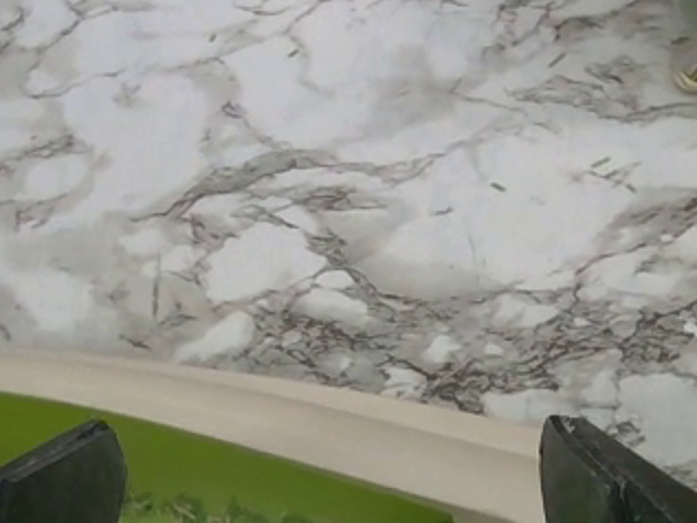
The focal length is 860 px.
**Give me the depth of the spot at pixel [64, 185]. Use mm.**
456 mm

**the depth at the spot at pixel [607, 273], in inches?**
15.6 in

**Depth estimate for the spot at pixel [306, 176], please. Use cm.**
44.1 cm

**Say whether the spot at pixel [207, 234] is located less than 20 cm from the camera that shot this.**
no

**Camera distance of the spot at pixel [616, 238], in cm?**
40.4 cm

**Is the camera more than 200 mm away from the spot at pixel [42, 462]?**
no

